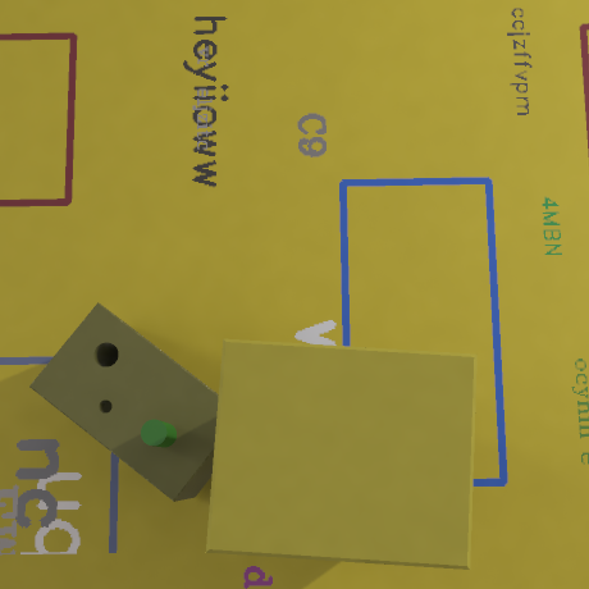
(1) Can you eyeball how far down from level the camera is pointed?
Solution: 78°
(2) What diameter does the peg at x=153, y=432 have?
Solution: 0.009 m
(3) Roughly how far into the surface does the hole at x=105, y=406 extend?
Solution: 0.006 m
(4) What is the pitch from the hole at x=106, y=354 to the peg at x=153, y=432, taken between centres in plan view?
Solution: 0.037 m
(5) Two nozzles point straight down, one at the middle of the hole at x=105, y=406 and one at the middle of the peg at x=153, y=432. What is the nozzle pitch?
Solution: 0.024 m
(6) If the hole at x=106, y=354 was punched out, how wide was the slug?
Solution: 0.009 m
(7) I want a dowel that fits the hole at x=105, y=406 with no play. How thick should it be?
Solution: 0.005 m
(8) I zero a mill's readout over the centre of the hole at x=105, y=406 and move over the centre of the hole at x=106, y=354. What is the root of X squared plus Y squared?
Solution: 0.019 m
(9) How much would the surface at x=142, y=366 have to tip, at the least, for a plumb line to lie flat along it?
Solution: 90°
